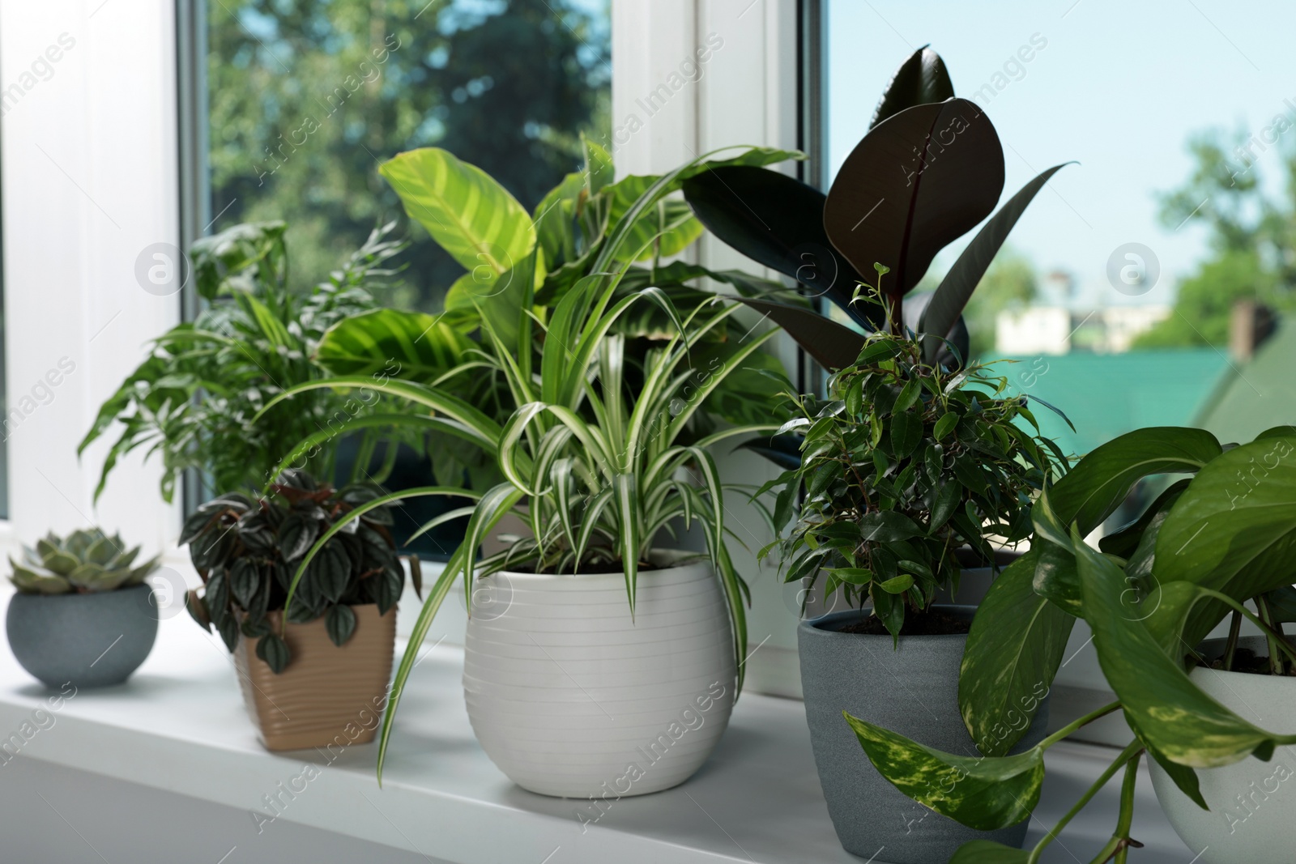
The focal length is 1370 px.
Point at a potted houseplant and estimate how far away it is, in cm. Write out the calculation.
Position in the image: (594, 513)
Endpoints: (594, 814), (599, 181)
Size in pixels = sqrt((599 - 594)^2 + (814 - 181)^2) = 633 px
Actual size ≈ 37.0 cm
Distance = focal length * actual size / size in pixels = 1370 * 37.0 / 633 = 80.1 cm
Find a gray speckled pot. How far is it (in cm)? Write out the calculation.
Position in the image: (82, 635)
Endpoints: (10, 640), (157, 630)
Size in pixels = sqrt((157 - 10)^2 + (640 - 630)^2) = 147 px
Actual size ≈ 11.5 cm
Distance = focal length * actual size / size in pixels = 1370 * 11.5 / 147 = 107.2 cm
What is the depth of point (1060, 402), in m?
0.930
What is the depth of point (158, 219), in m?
1.426
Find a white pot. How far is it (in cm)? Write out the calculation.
Position in the image: (599, 678)
Endpoints: (464, 693), (734, 665)
Size in pixels = sqrt((734 - 464)^2 + (693 - 665)^2) = 271 px
Actual size ≈ 15.5 cm
Distance = focal length * actual size / size in pixels = 1370 * 15.5 / 271 = 78.4 cm
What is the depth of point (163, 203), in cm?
142.9
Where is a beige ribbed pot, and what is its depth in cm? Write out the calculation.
Position in the image: (321, 683)
Endpoints: (250, 717), (394, 648)
Size in pixels = sqrt((394 - 250)^2 + (717 - 648)^2) = 160 px
Actual size ≈ 10.4 cm
Distance = focal length * actual size / size in pixels = 1370 * 10.4 / 160 = 89.0 cm
